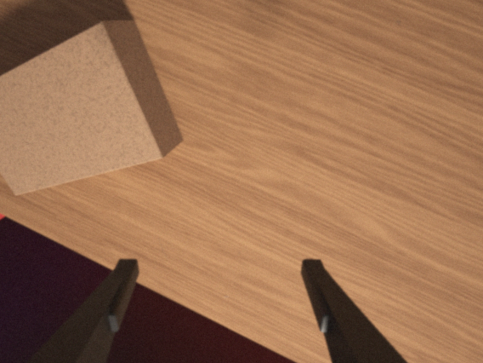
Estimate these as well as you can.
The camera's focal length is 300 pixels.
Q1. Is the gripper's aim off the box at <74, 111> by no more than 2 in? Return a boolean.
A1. False

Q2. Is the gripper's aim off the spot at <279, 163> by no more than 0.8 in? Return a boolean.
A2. False

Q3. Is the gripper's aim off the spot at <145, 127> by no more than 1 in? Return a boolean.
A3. False

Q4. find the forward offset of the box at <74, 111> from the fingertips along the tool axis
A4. Approximately 9.7 cm.

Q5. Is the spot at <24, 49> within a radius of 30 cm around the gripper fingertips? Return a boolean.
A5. True

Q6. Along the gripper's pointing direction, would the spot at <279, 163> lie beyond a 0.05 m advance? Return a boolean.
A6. True

